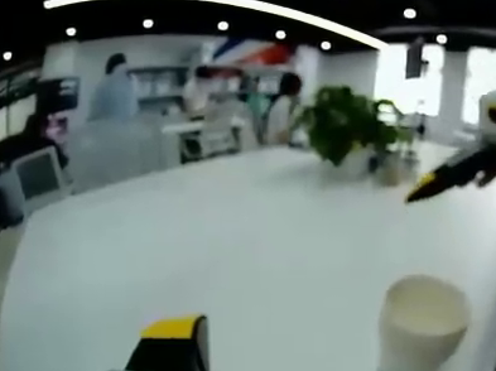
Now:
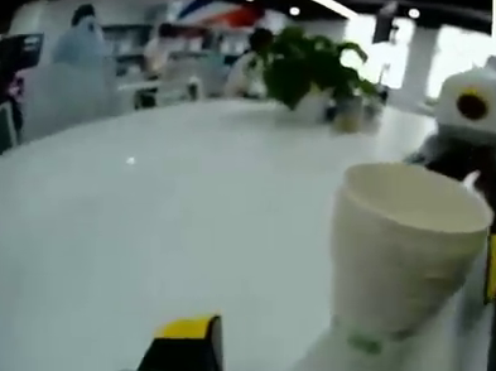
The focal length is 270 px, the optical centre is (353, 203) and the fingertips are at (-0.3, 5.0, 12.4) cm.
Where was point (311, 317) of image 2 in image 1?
[353, 370]
